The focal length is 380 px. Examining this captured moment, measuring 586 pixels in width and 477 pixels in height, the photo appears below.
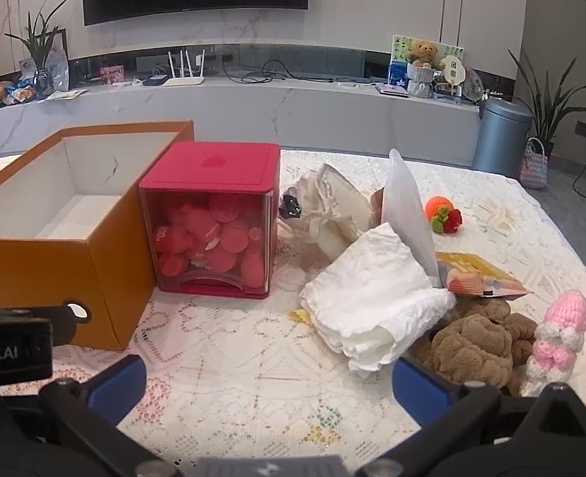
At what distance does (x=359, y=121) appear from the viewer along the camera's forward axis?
5.857 ft

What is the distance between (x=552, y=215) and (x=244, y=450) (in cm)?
178.4

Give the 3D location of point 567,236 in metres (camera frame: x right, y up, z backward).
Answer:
(1.174, 0.032, -1.357)

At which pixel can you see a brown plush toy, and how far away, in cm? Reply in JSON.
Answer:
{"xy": [478, 343], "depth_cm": 26.3}

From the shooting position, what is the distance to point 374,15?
1706mm

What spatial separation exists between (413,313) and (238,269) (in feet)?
0.55

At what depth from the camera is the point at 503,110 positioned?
1493 millimetres

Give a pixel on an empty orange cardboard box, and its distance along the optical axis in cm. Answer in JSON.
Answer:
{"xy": [18, 265], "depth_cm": 25.5}

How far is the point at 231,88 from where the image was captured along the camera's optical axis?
1734 mm

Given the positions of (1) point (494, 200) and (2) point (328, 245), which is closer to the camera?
(2) point (328, 245)

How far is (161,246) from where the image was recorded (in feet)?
1.16

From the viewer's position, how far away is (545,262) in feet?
1.50

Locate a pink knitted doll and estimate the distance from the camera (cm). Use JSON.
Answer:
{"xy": [558, 332], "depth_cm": 23.4}

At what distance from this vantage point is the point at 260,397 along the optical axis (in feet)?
0.92

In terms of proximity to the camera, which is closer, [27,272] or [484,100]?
[27,272]

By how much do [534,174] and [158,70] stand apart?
2.05 m

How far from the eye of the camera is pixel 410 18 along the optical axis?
5.547 ft

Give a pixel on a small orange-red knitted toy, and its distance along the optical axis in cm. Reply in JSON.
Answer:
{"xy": [445, 216], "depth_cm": 48.7}

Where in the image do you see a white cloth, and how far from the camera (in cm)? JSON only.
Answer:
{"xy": [372, 306], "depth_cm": 33.2}

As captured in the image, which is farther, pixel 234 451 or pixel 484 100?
pixel 484 100

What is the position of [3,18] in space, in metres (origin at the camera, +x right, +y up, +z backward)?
(-1.795, 1.461, -1.649)

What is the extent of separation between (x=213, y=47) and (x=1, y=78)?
1.50 meters
